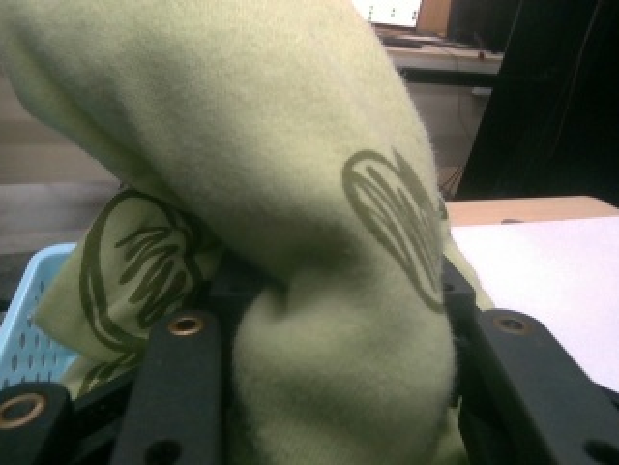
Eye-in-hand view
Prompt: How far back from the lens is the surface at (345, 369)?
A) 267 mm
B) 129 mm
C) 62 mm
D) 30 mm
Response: C)

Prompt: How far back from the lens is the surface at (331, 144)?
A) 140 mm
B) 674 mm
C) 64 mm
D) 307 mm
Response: C)

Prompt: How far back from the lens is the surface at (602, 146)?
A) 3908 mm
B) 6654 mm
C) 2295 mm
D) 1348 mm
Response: D)

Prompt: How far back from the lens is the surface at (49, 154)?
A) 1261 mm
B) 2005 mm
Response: A)

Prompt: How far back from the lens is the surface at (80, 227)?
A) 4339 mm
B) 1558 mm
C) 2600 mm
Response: B)

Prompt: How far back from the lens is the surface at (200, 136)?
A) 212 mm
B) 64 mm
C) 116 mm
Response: B)

